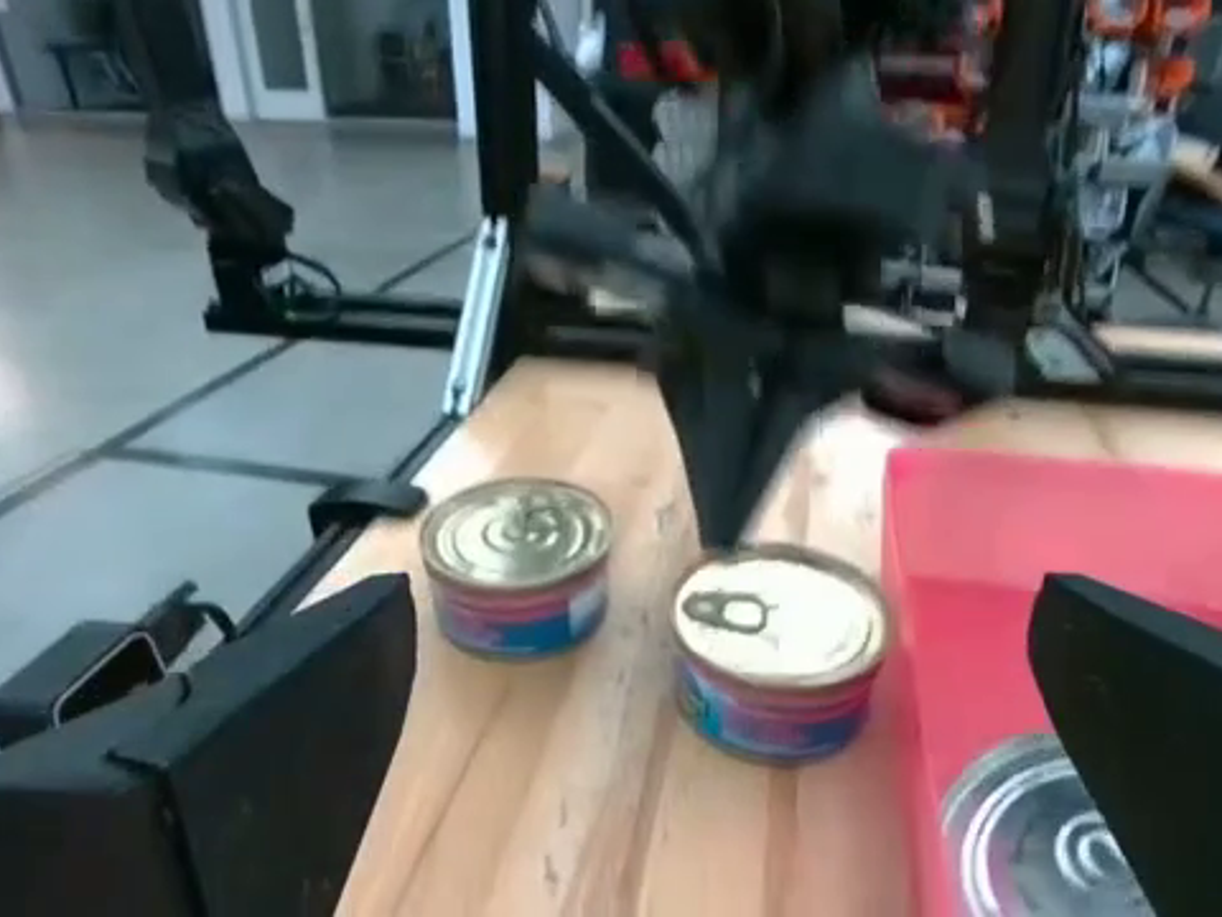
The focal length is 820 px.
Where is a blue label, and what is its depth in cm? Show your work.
Pixel: (775, 722)
Edge pixels: (681, 703), (850, 739)
Size in the image = √((850 - 681)² + (739 - 703)²) = 173 px
Physical size ≈ 6.5 cm
Depth = focal length · physical size / size in the image = 820 · 6.5 / 173 = 30.8 cm
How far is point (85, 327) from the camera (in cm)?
311.8
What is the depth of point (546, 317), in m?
0.669
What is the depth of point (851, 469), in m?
0.512
